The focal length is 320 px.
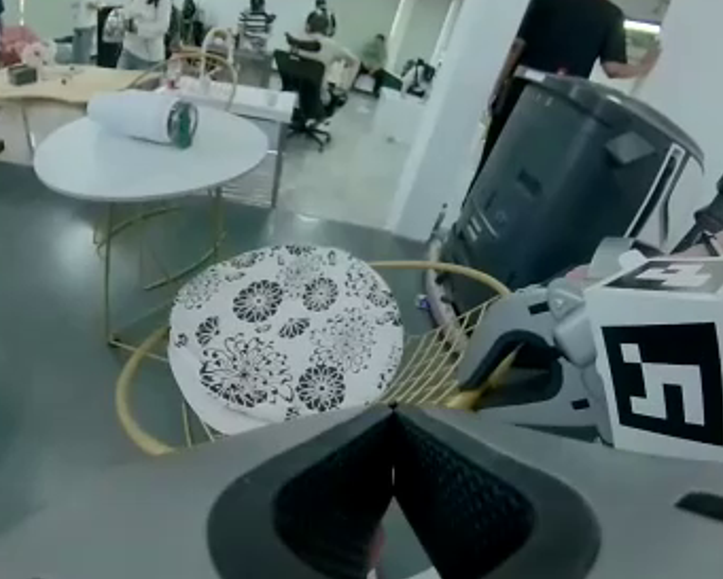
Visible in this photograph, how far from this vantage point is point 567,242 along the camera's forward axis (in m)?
0.89

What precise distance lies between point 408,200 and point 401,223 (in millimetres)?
161

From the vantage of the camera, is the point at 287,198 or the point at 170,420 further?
the point at 287,198

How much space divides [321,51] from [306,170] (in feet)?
3.73

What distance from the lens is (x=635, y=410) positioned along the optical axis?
0.12 meters

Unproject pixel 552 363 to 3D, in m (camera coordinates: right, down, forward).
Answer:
(0.131, 0.055, 0.201)

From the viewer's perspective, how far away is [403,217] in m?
1.76

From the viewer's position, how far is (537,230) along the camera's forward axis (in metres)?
0.91

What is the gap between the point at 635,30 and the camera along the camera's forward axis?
2.14 meters

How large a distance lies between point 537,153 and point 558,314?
933mm

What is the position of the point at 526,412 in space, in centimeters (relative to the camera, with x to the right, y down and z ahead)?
(11.5, 9.1, 20.8)

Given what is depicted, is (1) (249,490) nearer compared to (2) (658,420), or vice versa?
(1) (249,490)

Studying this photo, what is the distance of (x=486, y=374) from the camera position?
0.773 feet

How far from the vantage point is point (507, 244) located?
1.02 metres

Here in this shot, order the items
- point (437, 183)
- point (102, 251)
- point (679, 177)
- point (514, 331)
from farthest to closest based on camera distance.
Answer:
point (437, 183) > point (102, 251) > point (679, 177) > point (514, 331)

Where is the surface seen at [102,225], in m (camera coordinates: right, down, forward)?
(-1.265, -0.268, 1.336)

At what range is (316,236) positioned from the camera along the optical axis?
5.569 feet

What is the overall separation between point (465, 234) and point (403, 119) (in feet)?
10.95

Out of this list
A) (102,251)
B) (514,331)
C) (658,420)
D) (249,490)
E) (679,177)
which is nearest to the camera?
(249,490)

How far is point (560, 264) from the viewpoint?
37.12 inches

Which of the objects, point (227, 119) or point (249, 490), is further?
point (227, 119)

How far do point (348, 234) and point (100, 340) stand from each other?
125.8 cm

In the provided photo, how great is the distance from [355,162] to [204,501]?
11.194 ft
